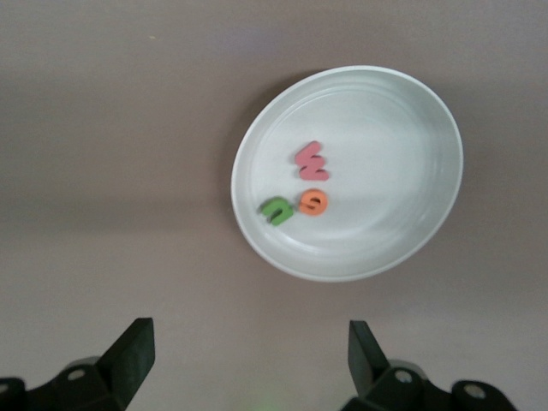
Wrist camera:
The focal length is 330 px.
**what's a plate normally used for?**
It's normally used for serving or holding food.

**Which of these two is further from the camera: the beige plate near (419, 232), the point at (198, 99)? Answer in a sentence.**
In terms of distance to the camera, between the beige plate near (419, 232) and the point at (198, 99) the larger belongs to the beige plate near (419, 232).

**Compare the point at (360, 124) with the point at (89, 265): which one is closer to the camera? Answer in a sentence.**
Of the point at (89, 265) and the point at (360, 124), the one nearer the lens is the point at (360, 124).

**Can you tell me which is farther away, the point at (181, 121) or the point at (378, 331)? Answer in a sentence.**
As for the point at (181, 121) and the point at (378, 331), the farther away is the point at (378, 331).

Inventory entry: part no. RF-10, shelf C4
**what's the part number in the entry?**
The part number is RF-10.

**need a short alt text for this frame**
Three small colourful foam-like pieces on a round pale plate, with two dark gripper fingers at the bottom edge.

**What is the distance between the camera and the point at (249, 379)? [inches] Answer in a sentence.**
The point at (249, 379) has a depth from the camera of 17.1 inches.

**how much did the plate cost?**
Can't tell the price from a photo.

